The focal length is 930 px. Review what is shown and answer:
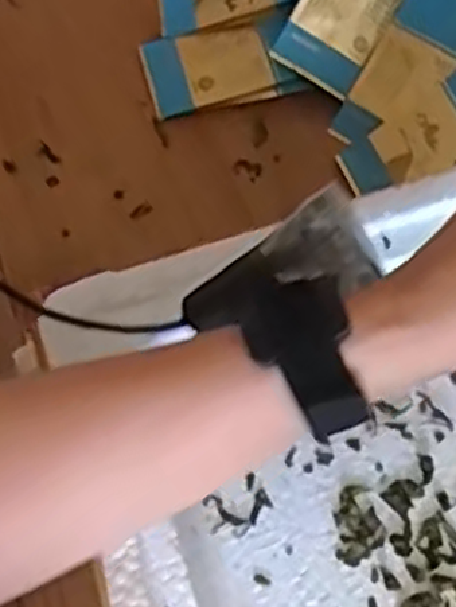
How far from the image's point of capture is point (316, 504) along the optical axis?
395 mm

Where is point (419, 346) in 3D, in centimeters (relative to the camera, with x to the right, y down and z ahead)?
(6.4, 1.4, 30.9)

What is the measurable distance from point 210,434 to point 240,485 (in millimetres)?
89

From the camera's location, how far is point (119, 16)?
54.2 cm

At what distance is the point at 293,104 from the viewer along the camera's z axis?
1.683 feet

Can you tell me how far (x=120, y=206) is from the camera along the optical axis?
1.600 feet

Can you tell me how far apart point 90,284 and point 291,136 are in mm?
158

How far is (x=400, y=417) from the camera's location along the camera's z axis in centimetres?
40.8

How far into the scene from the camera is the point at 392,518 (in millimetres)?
390

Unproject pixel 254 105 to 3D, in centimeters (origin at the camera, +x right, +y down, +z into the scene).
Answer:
(1.5, -11.1, 51.4)

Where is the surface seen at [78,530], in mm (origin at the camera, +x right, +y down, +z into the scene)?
(-49, 74, 322)

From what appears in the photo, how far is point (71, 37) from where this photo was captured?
53.5 cm

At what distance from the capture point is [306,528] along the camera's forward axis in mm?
391

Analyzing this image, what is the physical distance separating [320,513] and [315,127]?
0.709ft

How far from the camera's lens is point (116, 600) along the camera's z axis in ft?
1.162
